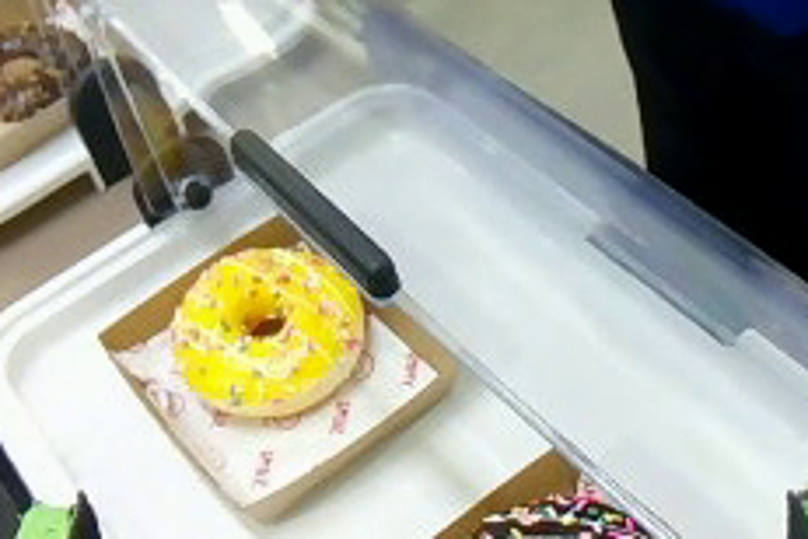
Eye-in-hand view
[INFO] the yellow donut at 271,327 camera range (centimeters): 60.8
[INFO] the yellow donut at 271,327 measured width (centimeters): 9.5
